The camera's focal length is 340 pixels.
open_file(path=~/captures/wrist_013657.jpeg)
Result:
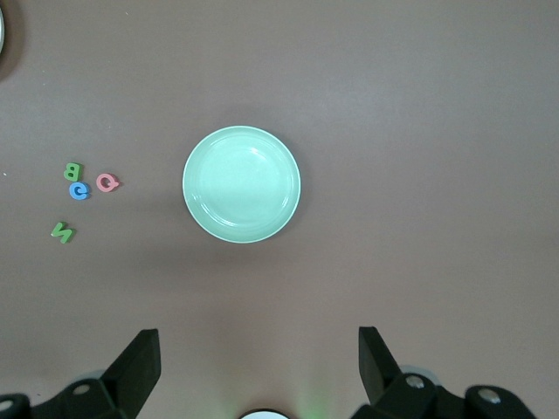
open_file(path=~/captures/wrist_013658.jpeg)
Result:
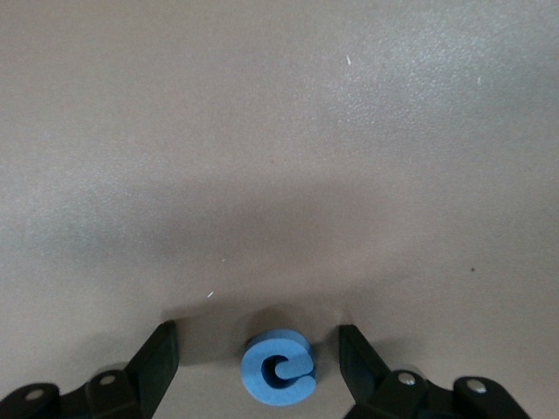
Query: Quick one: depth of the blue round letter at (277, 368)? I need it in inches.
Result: 5.6 inches.
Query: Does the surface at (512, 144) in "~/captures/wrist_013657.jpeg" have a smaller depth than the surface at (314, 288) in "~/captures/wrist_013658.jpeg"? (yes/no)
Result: No.
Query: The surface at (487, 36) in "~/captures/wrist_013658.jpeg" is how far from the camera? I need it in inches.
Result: 4.9 inches.
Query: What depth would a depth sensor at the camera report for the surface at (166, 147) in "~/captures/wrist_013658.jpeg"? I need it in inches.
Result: 5.4 inches.
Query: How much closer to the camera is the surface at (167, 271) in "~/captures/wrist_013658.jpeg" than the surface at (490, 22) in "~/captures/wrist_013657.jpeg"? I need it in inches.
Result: 15.4 inches.
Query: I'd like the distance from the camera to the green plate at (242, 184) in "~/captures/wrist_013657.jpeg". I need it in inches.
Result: 23.2 inches.
